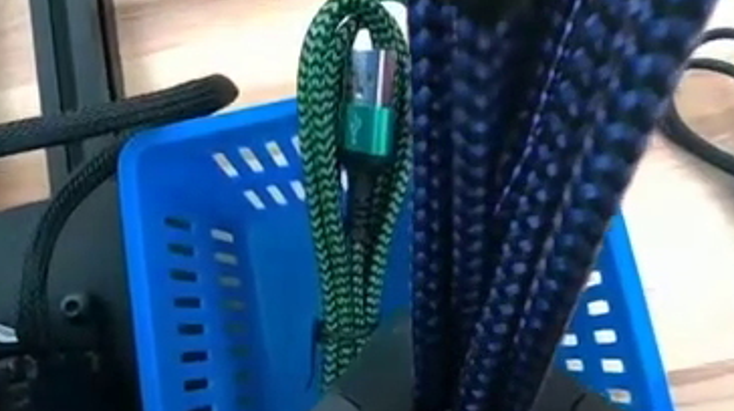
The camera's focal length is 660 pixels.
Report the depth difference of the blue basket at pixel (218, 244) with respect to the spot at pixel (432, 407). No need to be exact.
13 centimeters
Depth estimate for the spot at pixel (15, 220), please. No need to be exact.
21 centimeters
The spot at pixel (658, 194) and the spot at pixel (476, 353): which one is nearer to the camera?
the spot at pixel (476, 353)
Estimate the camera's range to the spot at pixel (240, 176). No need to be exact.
19 centimeters
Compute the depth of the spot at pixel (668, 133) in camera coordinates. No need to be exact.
21 centimeters
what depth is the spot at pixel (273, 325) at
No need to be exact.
21 centimeters
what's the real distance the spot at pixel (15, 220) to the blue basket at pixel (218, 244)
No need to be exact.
6 centimeters
